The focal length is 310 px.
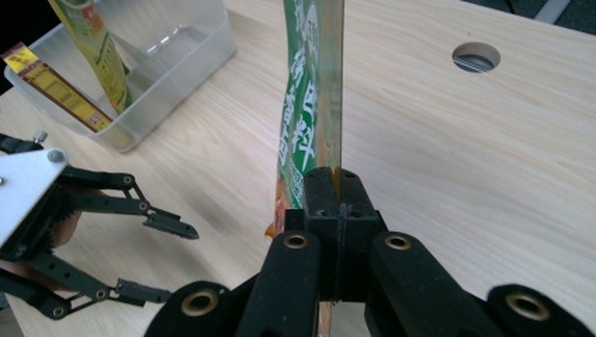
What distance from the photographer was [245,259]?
0.917ft

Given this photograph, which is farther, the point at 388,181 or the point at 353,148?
the point at 353,148

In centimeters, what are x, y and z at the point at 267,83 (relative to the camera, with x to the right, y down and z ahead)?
(-3.8, -10.7, 38.4)

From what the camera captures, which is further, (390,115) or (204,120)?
(204,120)

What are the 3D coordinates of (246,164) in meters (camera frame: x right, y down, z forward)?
(-0.055, -0.004, 0.330)

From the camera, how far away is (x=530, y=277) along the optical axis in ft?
0.757

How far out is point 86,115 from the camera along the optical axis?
0.319m

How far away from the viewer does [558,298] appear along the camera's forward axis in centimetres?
22.1

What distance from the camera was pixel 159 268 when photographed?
11.45 inches

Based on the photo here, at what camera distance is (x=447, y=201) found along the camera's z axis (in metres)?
0.270

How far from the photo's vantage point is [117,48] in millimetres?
422

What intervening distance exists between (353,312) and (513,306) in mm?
207

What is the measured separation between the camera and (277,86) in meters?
0.379

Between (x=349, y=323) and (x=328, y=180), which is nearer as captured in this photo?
(x=328, y=180)

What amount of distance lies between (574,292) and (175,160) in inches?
14.96

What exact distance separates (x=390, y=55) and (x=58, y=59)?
409mm

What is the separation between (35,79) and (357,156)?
307 mm
